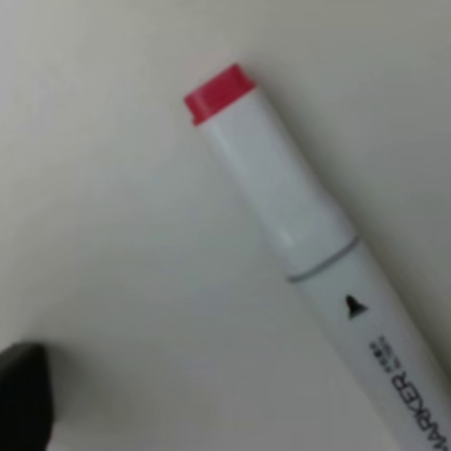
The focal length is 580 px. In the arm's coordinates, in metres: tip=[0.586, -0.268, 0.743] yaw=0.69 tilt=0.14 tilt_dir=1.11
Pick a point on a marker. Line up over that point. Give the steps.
Marker: at (308, 239)
Spot straight below the gripper: (279, 365)
Offset right in the image ~ 0.003 m
Offset up in the image ~ 0.032 m
Image right, in the arm's axes = (cos(yaw), sin(yaw)) = (cos(0.69), sin(0.69)) = (0.771, 0.637)
Image up, in the arm's axes = (-sin(yaw), cos(yaw)) = (-0.637, 0.771)
Move = offset right * image right + offset up * image up = 0.003 * (0.771, 0.637) + 0.032 * (-0.637, 0.771) = (-0.018, 0.027) m
New position = tip + move = (0.586, -0.268) + (-0.018, 0.027) = (0.568, -0.241) m
Length of the move = sqrt((-0.018)**2 + 0.027**2) = 0.032 m
Lined up before moving (within 0.02 m)? 0.032 >= 0.02, so no
